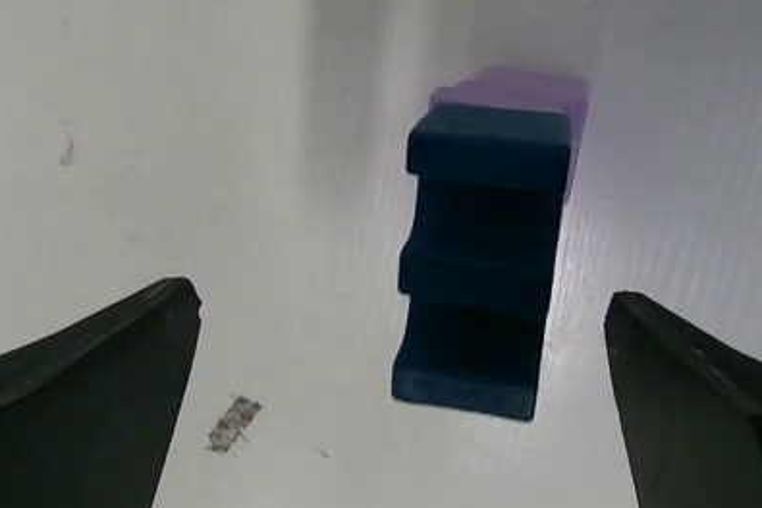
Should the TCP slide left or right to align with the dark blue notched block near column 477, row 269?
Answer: right
